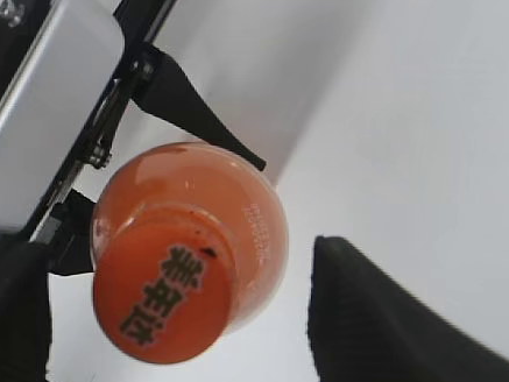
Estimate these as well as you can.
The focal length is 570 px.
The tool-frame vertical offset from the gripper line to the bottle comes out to 1.1 centimetres up.
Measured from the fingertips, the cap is 0.7 centimetres away.
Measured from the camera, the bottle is 11.6 centimetres away.
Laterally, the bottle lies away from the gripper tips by 0.2 centimetres to the right.
